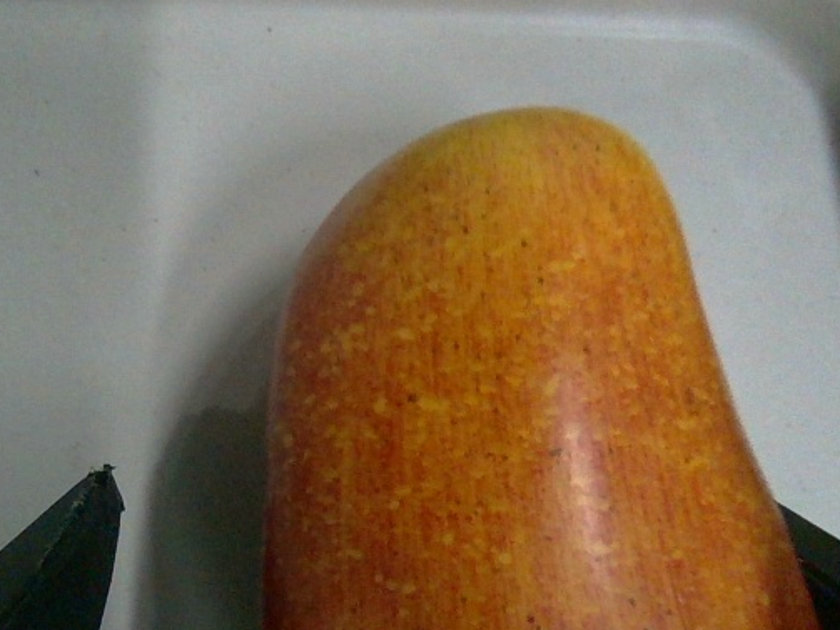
Q1. Please say distance from gripper finger tip until the mango. Answer in millimeters. Leave out the unit.
A1. 42

